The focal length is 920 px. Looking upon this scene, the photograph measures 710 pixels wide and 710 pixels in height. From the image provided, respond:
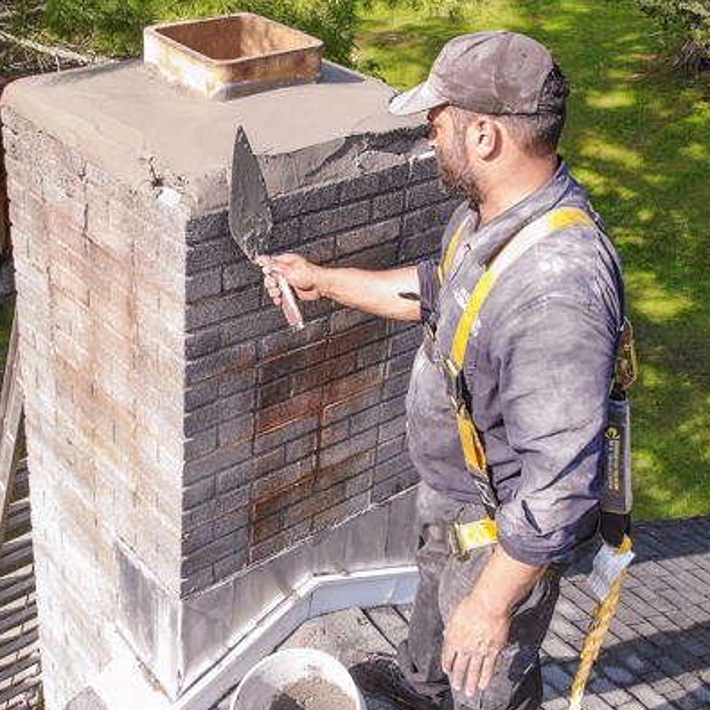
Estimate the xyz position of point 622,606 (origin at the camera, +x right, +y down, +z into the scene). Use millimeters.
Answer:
(1375, 1293, 4985)

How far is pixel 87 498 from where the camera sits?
3.59m

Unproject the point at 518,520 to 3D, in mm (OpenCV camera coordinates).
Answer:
(389, 393, 2277)

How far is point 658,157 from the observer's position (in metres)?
17.2

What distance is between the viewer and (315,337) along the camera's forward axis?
3.02 meters

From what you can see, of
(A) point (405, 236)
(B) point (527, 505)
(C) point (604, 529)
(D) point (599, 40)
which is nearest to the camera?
(B) point (527, 505)

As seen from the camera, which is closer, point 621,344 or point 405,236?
point 621,344

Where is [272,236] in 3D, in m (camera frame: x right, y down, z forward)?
(-0.24, -0.34, 2.63)

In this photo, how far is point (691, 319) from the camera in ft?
46.6

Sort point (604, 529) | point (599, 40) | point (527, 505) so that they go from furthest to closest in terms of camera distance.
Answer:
1. point (599, 40)
2. point (604, 529)
3. point (527, 505)

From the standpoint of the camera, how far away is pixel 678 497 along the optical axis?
1151 cm

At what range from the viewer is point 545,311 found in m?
2.19

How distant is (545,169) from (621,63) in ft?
62.5

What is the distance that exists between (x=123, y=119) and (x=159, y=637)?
1.84 m

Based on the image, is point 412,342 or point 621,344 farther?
point 412,342

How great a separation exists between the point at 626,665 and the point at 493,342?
2589 mm

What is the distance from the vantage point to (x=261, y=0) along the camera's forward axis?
317 inches

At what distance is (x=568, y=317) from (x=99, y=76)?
6.05 feet

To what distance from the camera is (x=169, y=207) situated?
245 cm

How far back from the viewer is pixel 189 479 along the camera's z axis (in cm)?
290

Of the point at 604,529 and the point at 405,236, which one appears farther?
the point at 405,236

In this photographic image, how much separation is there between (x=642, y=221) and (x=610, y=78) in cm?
484

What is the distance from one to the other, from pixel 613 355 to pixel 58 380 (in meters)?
2.12
